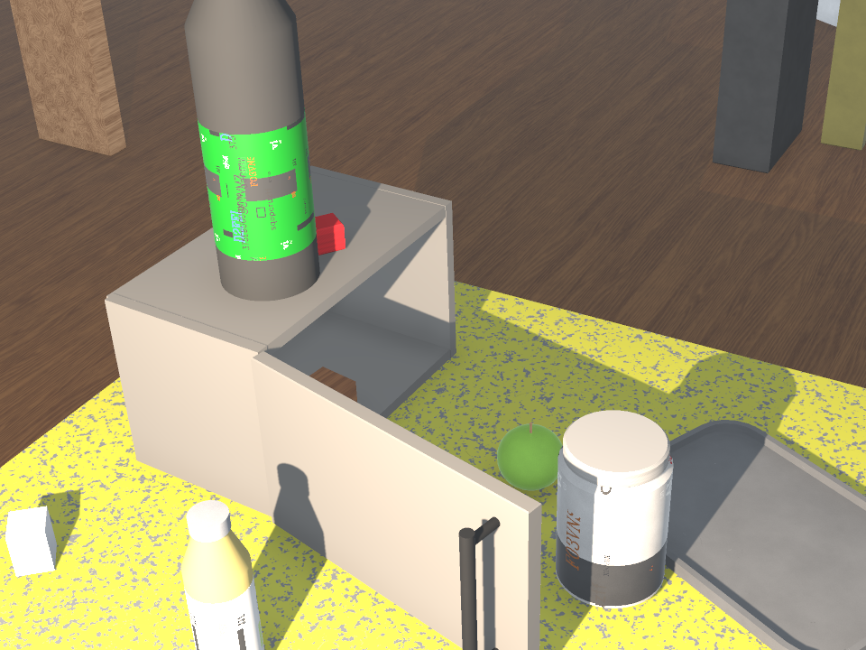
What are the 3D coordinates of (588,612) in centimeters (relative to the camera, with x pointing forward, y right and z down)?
(102.5, 12.4, 22.9)

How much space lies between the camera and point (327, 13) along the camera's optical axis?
467.7 centimetres

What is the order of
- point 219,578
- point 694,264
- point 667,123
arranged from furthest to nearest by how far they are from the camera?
point 667,123
point 694,264
point 219,578

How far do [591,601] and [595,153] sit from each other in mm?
2690

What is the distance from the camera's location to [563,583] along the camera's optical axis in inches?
40.91

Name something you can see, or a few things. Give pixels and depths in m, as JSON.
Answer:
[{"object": "block", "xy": [31, 541], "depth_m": 1.065}]

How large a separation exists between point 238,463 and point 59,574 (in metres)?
0.175

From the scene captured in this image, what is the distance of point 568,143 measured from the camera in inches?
144.10

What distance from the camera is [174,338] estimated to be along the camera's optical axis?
1.087 m

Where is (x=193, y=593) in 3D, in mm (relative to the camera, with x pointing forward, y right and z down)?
(920, -171, 192)

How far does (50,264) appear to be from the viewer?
3171mm

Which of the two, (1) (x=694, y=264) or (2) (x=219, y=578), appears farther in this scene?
(1) (x=694, y=264)

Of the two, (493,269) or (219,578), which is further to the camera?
(493,269)

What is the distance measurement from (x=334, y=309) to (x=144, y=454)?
0.290 meters

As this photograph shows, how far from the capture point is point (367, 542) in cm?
102.5

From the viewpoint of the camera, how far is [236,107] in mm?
1008

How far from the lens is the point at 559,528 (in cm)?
101.9

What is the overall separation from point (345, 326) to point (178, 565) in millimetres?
371
